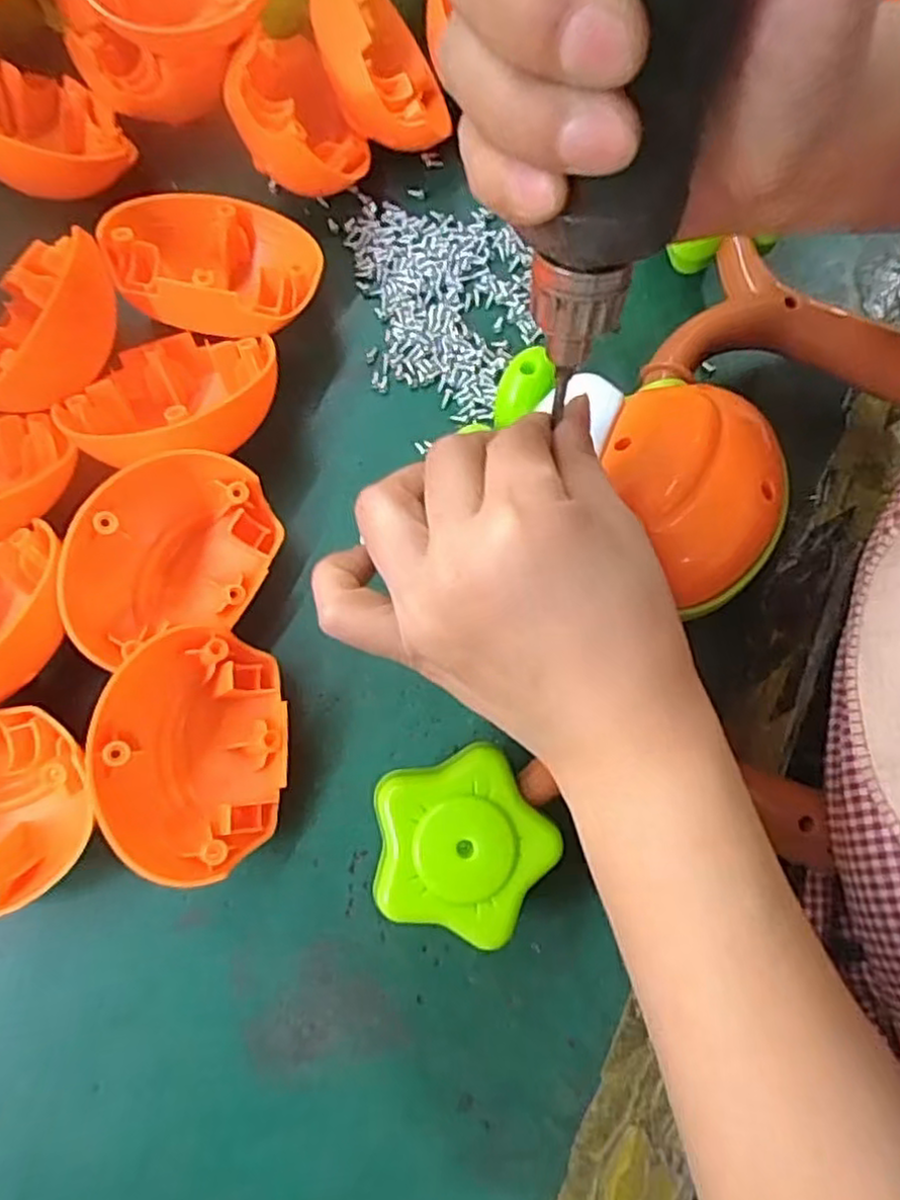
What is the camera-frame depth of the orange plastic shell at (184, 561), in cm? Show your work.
Opposite edges: (58, 607), (281, 523)
Real span across the line of sight ~ 9.8 cm
Span in pixels = sqrt((281 - 58)**2 + (607 - 523)**2) = 238 px
Focal length ~ 720 px
Depth = focal length * real span / span in pixels = 720 * 9.8 / 238 = 29.6 cm
